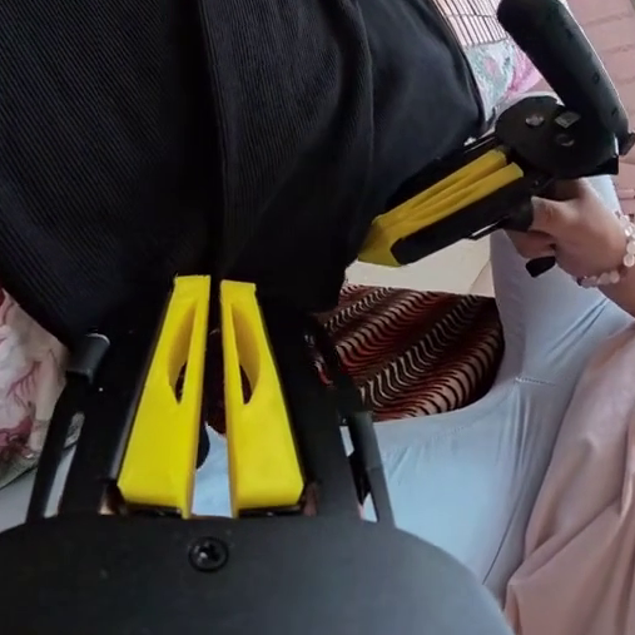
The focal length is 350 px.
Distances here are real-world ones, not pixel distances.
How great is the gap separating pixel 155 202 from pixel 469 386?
373 mm

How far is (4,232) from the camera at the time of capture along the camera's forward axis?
98 millimetres

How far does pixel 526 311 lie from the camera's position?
367mm

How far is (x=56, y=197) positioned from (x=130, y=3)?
10.6 centimetres

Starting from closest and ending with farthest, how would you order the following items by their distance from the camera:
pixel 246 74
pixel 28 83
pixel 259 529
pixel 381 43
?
1. pixel 259 529
2. pixel 28 83
3. pixel 246 74
4. pixel 381 43

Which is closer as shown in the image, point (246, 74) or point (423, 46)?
point (246, 74)

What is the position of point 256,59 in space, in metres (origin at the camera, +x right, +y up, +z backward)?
(-0.026, 0.137, -0.154)

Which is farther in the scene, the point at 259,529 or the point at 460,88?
the point at 460,88

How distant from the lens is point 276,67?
163 millimetres

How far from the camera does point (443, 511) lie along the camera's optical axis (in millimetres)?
219

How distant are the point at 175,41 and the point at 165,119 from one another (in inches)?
1.67

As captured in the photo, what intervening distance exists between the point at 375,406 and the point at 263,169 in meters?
0.295

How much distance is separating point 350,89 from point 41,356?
0.238m

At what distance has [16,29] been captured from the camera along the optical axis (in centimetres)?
7.9

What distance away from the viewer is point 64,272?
0.120 meters

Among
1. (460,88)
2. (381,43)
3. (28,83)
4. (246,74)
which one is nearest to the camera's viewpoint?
(28,83)

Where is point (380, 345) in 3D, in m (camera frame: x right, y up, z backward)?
(0.086, -0.038, -0.485)

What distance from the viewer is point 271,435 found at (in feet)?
0.244

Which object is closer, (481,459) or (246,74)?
(246,74)

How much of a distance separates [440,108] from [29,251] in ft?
1.121

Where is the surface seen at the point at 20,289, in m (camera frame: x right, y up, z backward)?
(-0.117, 0.008, -0.106)

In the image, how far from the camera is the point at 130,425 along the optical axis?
66 mm

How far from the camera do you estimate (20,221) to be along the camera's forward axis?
0.339 ft
